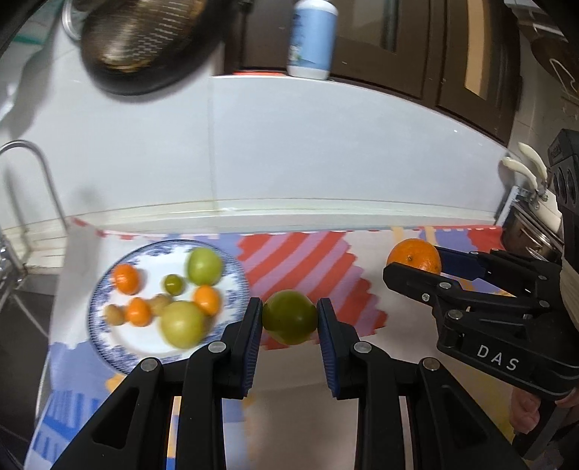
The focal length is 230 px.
Question: Can you tell how far point (200, 336) is from the camera in millimetres? No need to be exact. Tell me briefly.
Answer: I'd say 194 millimeters.

Question: Give the depth of the striped mat at (307, 254) relative to the camera. (Unit: millimetres) No need to be exact. Tell me briefly.
Answer: Its depth is about 345 millimeters.

Question: What is the Euclidean distance between point (207, 212) and the smooth round green fruit at (290, 316) in millimetres? No need to be exact. Tell me briefly.
Answer: Somewhere around 281 millimeters.

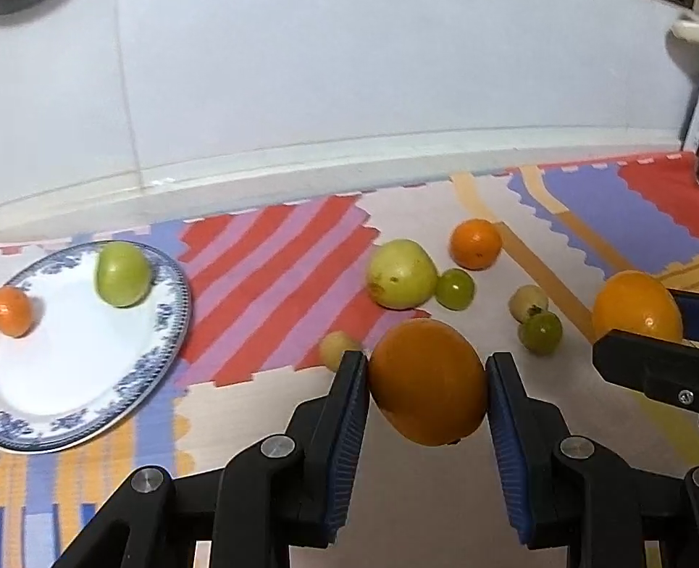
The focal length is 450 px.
Question: Can you tell how far point (315, 316) is from the camera in millimetres? No need to be exact. Tell me briefly.
Answer: I'd say 319 millimeters.

Question: Give the depth of the green fruit at (122, 274) relative to the camera. (Unit: millimetres) No need to be exact. Tell me briefly.
Answer: Its depth is about 301 millimeters.

Question: What is the Euclidean distance between the blue-rimmed white plate at (63, 361) and point (213, 74) in millimetres? No need to be exact. Tell me briefly.
Answer: Somewhere around 260 millimeters.

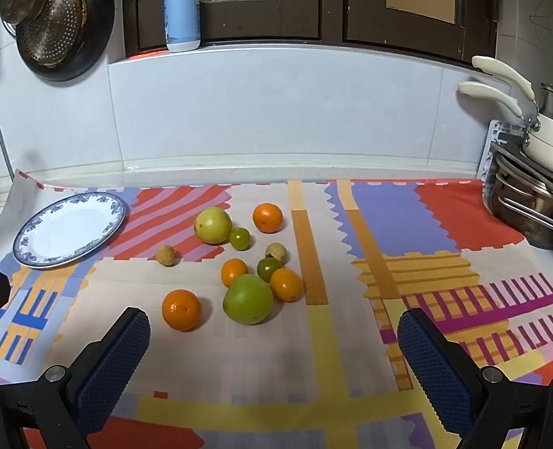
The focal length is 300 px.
Question: Can you tell how far the soap bottle at (181, 7) is from the camera in millimetres? No need to be exact. Tell me briefly.
Answer: I'd say 369 millimeters.

Question: Give the depth of the yellow-green pear at (212, 226) relative to the camera. (Unit: millimetres) No need to be exact. Tell me briefly.
Answer: Its depth is about 379 millimeters.

Question: What is the Euclidean distance between the soap bottle at (181, 7) and the green apple at (248, 298) in millimetres? No need to be exact. Tell me briefly.
Answer: Somewhere around 442 millimeters.

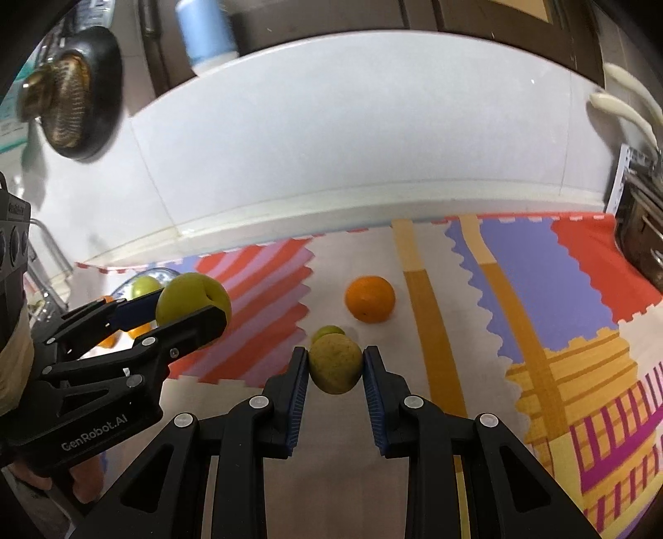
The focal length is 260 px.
Question: Can you tell how far the small yellow-green fruit at (336, 363) is from the camera in millimetres? No need to be exact. Tell me briefly.
Answer: I'd say 109 millimeters.

Question: Give the depth of the apple at (192, 300) relative to the camera. (Unit: millimetres) No need to be exact. Tell me briefly.
Answer: Its depth is about 128 millimeters.

Question: What is the Euclidean distance between the small yellow-green fruit at (336, 363) and the orange at (370, 298) in millimetres? No need to be exact. Tell me briefly.
Answer: Somewhere around 98 millimeters.

